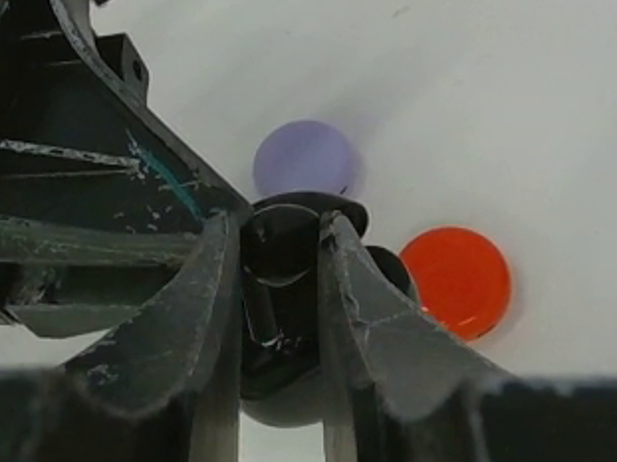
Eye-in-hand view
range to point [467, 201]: 14 in.
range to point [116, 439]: 2 in.
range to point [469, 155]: 14 in.
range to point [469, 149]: 14 in.
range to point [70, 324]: 8 in.
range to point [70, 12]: 8 in.
